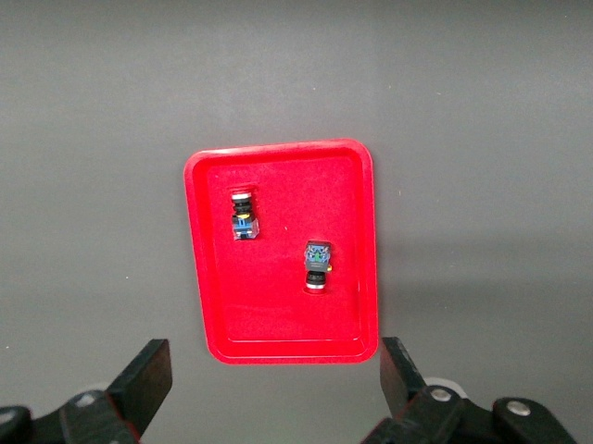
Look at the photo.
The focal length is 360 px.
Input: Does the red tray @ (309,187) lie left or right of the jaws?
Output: Looks like right.
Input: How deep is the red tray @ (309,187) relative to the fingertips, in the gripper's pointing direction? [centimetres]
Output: That'd be 36.5 cm.
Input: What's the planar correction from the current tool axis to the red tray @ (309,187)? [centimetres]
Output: The gripper should go 2.5 cm to the right and 8.7 cm up.
